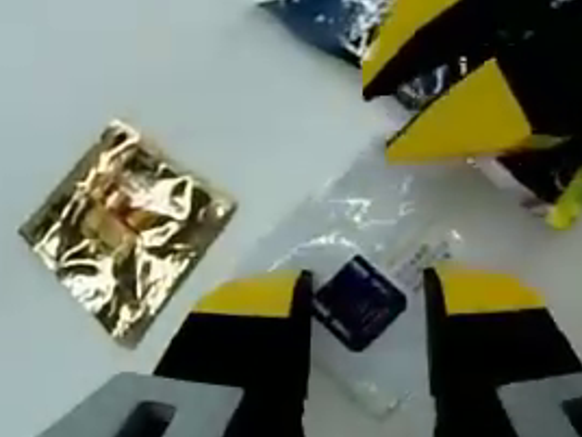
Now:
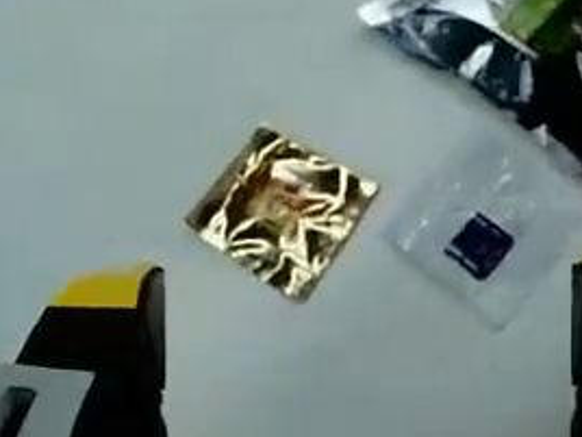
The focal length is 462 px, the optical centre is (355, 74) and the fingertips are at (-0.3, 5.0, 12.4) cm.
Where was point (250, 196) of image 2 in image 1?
[89, 208]
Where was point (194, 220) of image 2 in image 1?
[29, 233]
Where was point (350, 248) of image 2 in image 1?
[191, 285]
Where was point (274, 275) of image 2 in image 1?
[103, 309]
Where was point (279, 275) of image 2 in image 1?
[107, 310]
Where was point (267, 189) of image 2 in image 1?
[106, 201]
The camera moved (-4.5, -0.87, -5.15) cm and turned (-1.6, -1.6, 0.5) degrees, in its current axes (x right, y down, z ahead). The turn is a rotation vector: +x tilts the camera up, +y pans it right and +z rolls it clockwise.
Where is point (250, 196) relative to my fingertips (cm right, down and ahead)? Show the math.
Same point in image 1: (89, 208)
Lens distortion: too large to triangulate
Estimated depth ≈ 19.6 cm
Right of the camera ≈ -4.6 cm
Down from the camera ≈ 5.4 cm
Offset = (right, down, depth) - fingertips = (-4.6, 5.4, 19.6) - (-0.3, 5.0, 12.4) = (-4.3, 0.4, 7.2) cm
Between the fingers? no
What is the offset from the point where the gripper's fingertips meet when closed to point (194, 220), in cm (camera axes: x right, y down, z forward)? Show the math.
Same point in image 1: (29, 233)
Lens distortion: too large to triangulate
Estimated depth ≈ 19.0 cm
Right of the camera ≈ -7.2 cm
Down from the camera ≈ 6.5 cm
Offset = (right, down, depth) - fingertips = (-7.2, 6.5, 19.0) - (-0.3, 5.0, 12.4) = (-6.9, 1.5, 6.6) cm
Between the fingers? no
